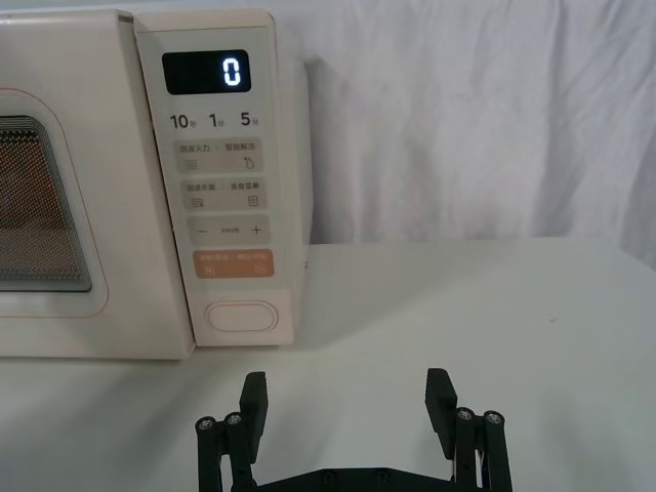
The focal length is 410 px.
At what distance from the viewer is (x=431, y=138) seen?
559 millimetres

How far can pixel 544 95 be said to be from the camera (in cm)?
53.3

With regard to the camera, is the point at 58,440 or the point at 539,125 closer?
the point at 58,440

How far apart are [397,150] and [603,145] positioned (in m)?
0.286

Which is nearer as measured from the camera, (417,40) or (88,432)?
(88,432)

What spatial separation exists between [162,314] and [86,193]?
0.103 m

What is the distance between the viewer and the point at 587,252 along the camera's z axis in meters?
0.489

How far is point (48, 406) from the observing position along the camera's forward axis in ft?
0.955

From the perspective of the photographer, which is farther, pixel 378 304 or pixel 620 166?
pixel 620 166

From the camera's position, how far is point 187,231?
0.930 ft

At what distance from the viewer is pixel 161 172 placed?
10.66 inches

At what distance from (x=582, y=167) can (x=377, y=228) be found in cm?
30.2

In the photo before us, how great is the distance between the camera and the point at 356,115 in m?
0.545

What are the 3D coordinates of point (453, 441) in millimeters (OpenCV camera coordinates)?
(45, 69, 142)

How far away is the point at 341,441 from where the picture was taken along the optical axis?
260mm

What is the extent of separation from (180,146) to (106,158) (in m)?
0.052

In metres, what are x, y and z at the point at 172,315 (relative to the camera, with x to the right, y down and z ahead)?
(-0.119, 0.052, 0.312)

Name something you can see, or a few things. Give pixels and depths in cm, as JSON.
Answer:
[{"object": "button", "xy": [243, 317], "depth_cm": 31.4}]
